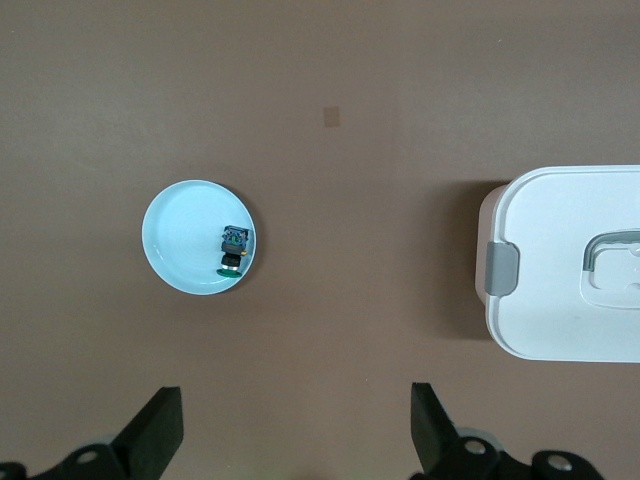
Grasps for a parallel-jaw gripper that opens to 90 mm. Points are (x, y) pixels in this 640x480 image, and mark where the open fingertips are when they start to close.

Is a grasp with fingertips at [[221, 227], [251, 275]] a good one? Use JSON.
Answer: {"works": true}

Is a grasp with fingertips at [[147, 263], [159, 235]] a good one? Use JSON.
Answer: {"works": false, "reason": "slips"}

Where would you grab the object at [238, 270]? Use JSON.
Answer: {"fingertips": [[214, 263], [228, 293]]}

